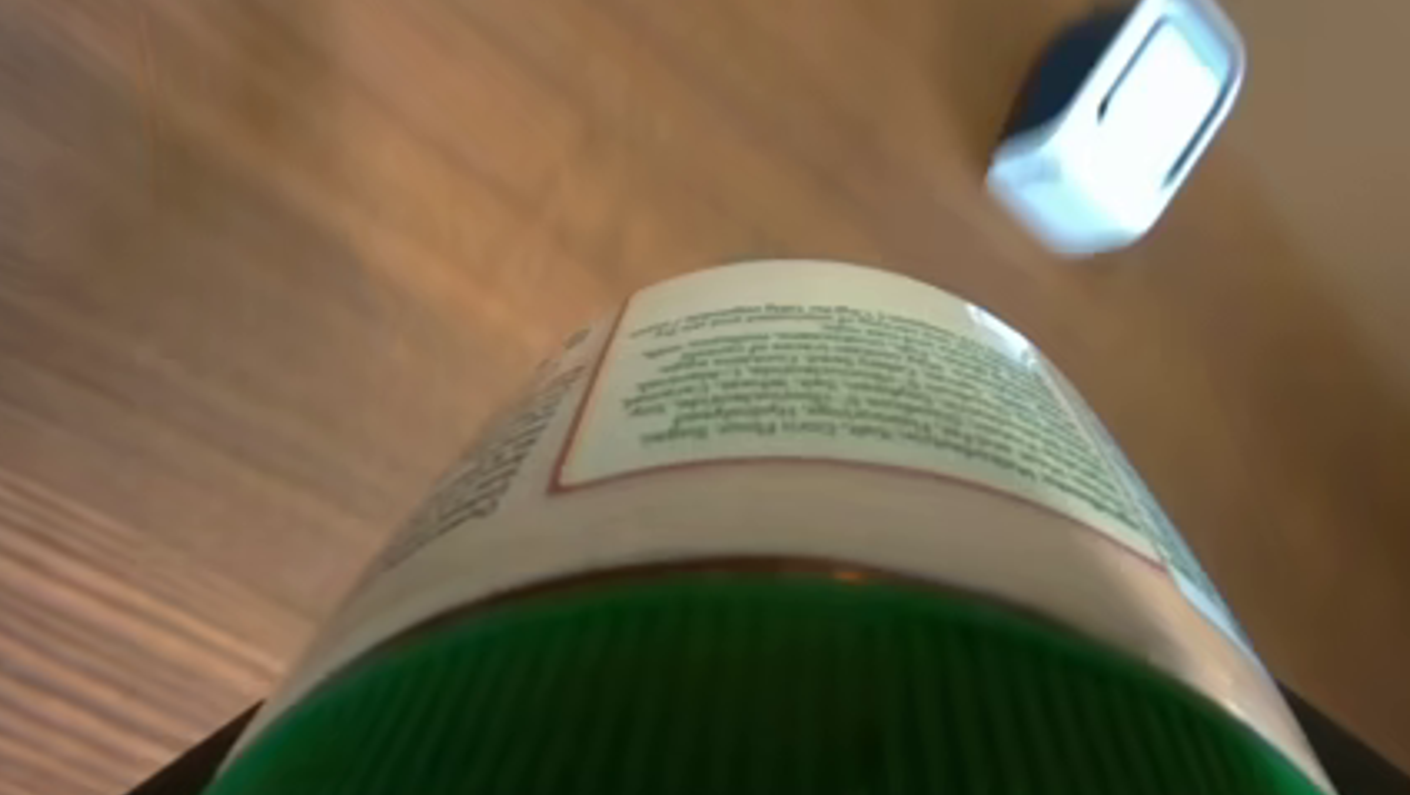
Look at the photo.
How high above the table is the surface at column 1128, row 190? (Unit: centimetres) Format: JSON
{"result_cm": 6.2}

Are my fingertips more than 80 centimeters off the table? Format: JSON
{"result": false}

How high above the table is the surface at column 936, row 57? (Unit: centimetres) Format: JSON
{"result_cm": 0.0}

